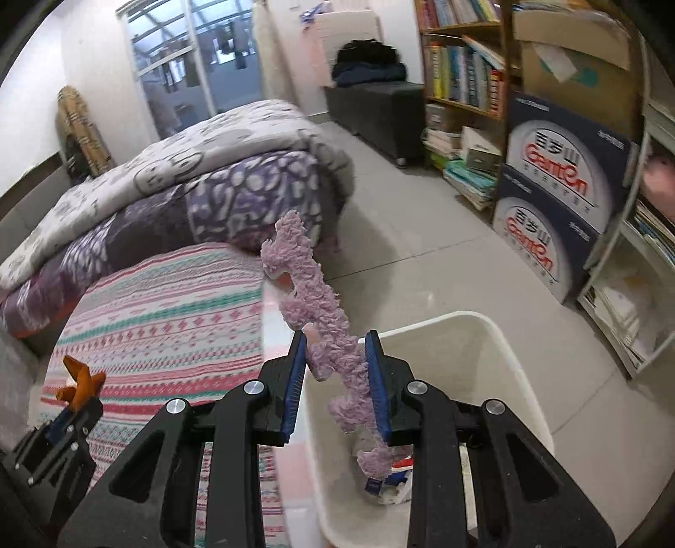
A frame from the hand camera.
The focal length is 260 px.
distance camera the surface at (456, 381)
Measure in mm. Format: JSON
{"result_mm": 330}
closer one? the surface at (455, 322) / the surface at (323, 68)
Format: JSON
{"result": "surface at (455, 322)"}
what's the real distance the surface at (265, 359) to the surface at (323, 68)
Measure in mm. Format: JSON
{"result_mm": 2062}
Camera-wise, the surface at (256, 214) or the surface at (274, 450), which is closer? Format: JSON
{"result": "surface at (274, 450)"}
